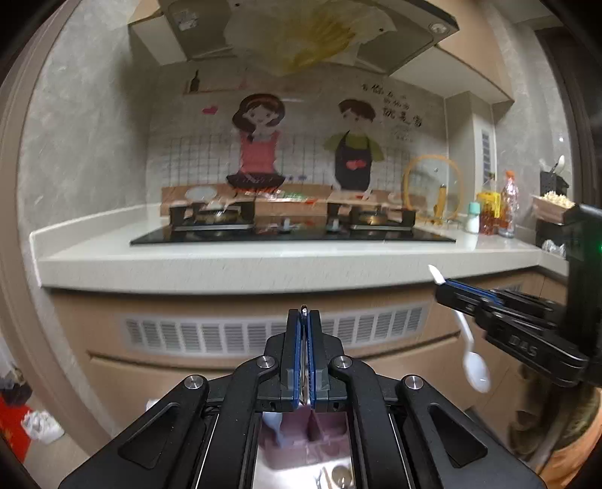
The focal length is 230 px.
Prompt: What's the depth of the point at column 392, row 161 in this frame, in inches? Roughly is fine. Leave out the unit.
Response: 35

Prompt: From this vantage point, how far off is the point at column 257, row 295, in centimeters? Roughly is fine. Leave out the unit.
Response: 34

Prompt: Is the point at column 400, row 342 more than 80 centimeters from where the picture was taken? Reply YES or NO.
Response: NO

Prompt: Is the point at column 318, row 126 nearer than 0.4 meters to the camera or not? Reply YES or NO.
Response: NO

